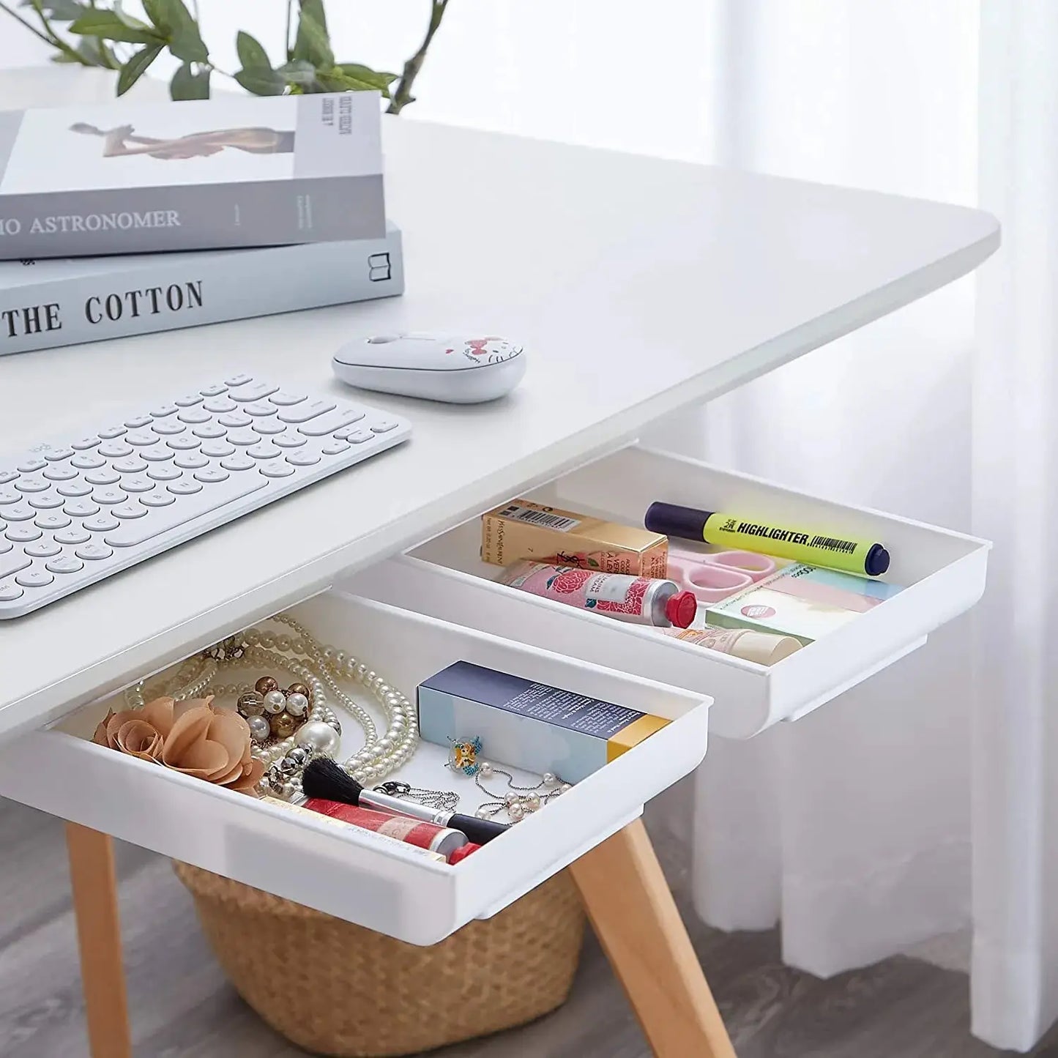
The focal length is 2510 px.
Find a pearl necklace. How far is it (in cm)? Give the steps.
Position in the image: (320, 715)
Opposite edges: (140, 682), (417, 743)
Apparent size = sqrt((417 - 140)**2 + (743 - 682)**2) = 284 px
True size ~ 13.9 cm
Distance from the camera = focal length * true size / apparent size = 2510 * 13.9 / 284 = 122.8 cm
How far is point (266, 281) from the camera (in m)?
1.361
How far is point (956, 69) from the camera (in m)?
1.718
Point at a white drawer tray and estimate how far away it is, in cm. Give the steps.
Position in the image: (687, 665)
Opposite edges: (354, 575), (974, 601)
Apparent size = sqrt((974 - 354)**2 + (601 - 575)**2) = 621 px
True size ~ 30.9 cm
Distance from the camera = focal length * true size / apparent size = 2510 * 30.9 / 621 = 124.9 cm
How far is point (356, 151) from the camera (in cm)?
139.6
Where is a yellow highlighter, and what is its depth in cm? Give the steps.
Position in the image: (768, 537)
Opposite edges: (648, 514), (887, 563)
Apparent size = sqrt((887 - 648)**2 + (563 - 514)**2) = 244 px
True size ~ 13.2 cm
Distance from the camera = focal length * true size / apparent size = 2510 * 13.2 / 244 = 135.8 cm
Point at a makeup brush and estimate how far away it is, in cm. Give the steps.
Position in the image: (354, 793)
Opposite edges: (302, 774), (503, 832)
Apparent size = sqrt((503 - 302)**2 + (832 - 774)**2) = 209 px
True size ~ 9.5 cm
Distance from the camera = focal length * true size / apparent size = 2510 * 9.5 / 209 = 114.1 cm
